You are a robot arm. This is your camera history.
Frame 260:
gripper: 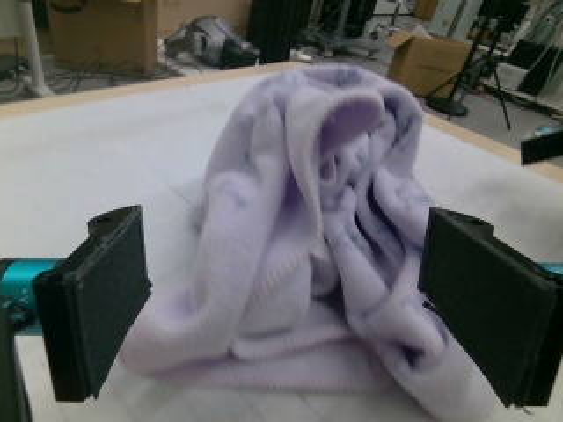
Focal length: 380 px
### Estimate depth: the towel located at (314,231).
160 mm

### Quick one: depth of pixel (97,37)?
1958 mm

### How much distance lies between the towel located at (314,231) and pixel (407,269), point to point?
54 mm

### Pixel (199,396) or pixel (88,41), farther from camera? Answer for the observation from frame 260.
Pixel (88,41)

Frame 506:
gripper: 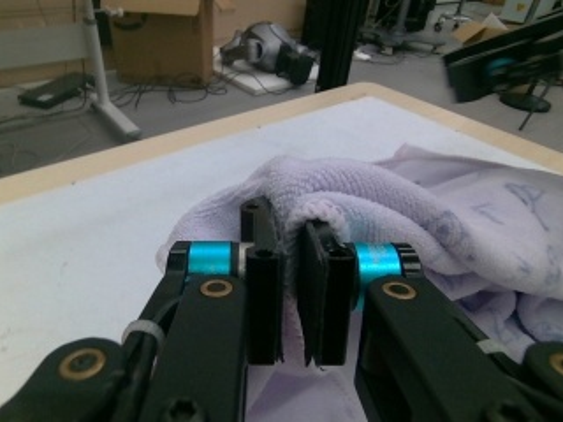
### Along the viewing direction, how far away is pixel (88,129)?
1707 mm

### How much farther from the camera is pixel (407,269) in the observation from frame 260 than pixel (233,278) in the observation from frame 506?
111 mm

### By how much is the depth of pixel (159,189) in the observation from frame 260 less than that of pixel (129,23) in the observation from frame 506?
1697 mm

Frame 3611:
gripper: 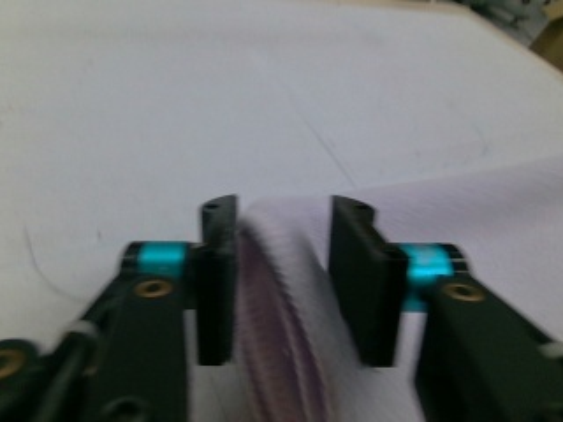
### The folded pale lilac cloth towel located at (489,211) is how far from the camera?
204 mm

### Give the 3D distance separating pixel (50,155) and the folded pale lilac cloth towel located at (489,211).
209 mm

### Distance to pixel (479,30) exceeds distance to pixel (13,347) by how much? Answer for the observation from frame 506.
2205 mm

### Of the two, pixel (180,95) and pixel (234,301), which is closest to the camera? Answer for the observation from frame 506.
Pixel (234,301)

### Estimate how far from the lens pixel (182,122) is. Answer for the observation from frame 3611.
186 mm

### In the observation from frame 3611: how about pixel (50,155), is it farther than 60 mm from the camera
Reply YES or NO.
YES

